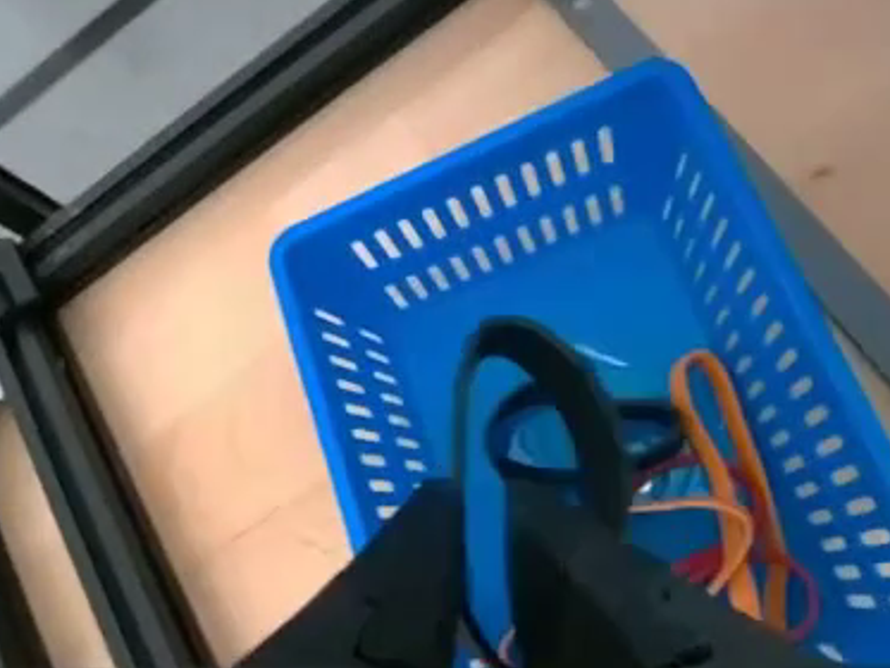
- What's the remaining forward stroke to the blue basket located at (354, 292)?
- Close to 0.116 meters.
- To center the blue basket located at (354, 292) on the gripper's axis, what sideways and vertical motion is required?
- Correction is 0.026 meters to the left and 0.002 meters up.
